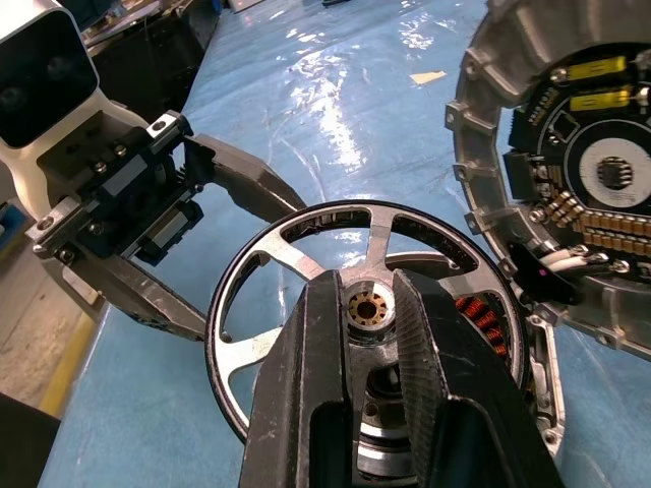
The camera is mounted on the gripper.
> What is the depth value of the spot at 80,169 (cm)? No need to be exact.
Around 15 cm.
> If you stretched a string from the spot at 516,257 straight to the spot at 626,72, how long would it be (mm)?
Around 55 mm.
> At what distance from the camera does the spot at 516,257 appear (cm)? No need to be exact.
Around 12 cm.
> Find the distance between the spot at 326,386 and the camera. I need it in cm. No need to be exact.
Around 6 cm.
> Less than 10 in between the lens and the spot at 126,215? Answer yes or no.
Yes.
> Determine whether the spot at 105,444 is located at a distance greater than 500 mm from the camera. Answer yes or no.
No.
